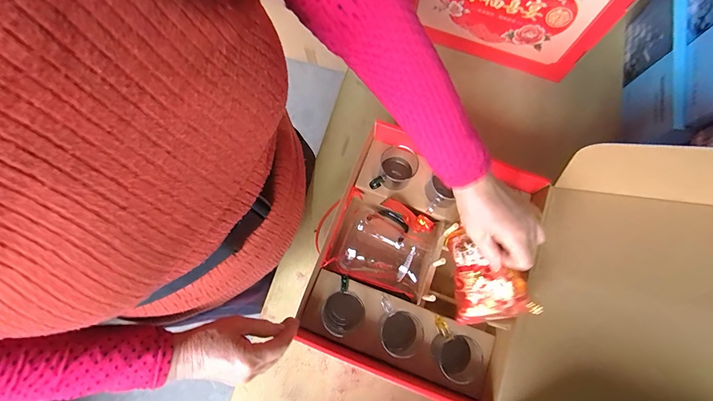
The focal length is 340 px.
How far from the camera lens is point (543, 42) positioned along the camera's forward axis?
1.918ft

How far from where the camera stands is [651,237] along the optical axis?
0.432 m

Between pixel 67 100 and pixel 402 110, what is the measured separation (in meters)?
0.283

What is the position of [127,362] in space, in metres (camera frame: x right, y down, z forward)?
(-0.222, 0.157, 0.331)

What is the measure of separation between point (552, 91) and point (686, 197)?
0.327 metres

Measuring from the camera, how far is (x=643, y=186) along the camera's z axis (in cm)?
44.4

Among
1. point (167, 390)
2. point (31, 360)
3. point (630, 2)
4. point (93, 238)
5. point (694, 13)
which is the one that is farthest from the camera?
point (167, 390)

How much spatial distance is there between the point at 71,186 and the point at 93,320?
0.324 ft

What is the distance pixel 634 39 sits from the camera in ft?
2.098

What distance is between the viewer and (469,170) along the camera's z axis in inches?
14.66

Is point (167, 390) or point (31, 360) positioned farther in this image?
point (167, 390)

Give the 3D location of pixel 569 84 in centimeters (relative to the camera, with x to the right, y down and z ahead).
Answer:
(41.3, -22.4, 66.0)

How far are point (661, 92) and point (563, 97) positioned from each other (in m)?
0.144

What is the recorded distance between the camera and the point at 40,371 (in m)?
0.300

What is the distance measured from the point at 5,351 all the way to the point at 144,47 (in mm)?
305

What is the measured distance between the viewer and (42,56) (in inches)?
5.36

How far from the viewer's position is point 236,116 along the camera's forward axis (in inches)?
8.83

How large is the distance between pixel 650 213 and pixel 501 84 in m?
0.357

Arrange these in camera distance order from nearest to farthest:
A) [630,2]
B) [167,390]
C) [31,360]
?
[31,360], [630,2], [167,390]

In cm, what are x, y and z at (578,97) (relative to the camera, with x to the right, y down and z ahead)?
(42.4, -19.8, 65.3)

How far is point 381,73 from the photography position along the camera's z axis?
34.9 cm

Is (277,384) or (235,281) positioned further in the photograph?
(277,384)

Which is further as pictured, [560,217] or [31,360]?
[560,217]
